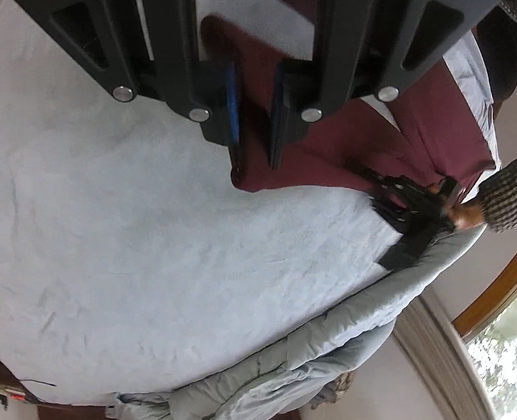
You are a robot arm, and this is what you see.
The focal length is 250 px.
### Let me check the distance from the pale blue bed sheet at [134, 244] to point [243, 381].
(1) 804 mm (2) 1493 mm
(1)

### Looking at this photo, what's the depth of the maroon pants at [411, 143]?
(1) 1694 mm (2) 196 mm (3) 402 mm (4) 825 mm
(3)

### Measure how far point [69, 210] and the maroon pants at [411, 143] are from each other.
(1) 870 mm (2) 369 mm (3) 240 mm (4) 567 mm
(4)

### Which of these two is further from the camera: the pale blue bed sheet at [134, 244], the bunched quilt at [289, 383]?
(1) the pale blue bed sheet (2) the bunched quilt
(2)

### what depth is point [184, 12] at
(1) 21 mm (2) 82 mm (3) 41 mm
(3)

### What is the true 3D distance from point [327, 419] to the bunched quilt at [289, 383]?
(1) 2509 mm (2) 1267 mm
(2)

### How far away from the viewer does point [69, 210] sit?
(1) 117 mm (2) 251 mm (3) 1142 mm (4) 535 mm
(2)

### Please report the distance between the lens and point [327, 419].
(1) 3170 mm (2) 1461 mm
(2)

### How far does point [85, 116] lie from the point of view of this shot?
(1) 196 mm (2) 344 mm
(1)

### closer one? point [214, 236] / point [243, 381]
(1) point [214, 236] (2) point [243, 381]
(1)

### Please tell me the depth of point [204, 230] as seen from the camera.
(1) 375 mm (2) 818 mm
(1)

